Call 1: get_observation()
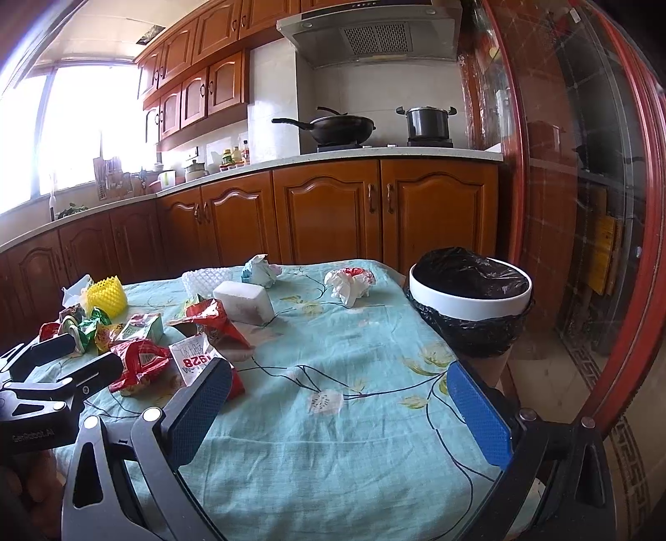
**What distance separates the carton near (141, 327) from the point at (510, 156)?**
1.18 m

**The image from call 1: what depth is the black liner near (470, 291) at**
0.44 m

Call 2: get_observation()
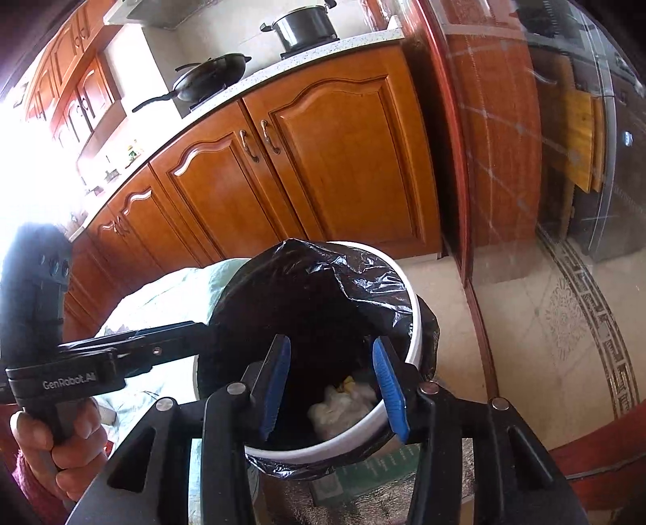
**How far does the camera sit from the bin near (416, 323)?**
0.15 m

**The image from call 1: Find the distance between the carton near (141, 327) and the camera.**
0.26 m

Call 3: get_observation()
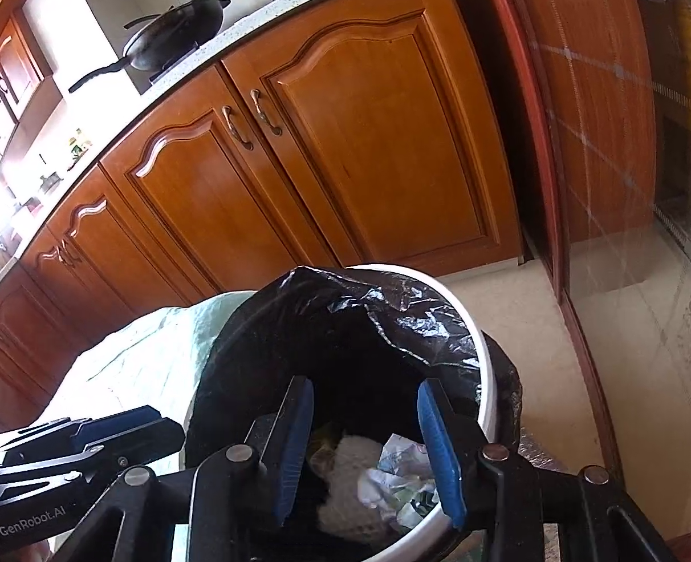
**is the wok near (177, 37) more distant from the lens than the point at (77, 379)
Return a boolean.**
true

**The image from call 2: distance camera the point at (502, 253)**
0.38 m

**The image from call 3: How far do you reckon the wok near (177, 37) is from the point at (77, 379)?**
0.87 m

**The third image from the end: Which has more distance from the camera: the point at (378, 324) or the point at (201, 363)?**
the point at (378, 324)

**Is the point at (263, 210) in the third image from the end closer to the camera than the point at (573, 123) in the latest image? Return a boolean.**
false

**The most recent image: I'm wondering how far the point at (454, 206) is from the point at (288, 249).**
0.41 m

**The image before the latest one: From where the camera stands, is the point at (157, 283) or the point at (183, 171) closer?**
the point at (157, 283)

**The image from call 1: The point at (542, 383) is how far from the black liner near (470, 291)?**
0.36 m

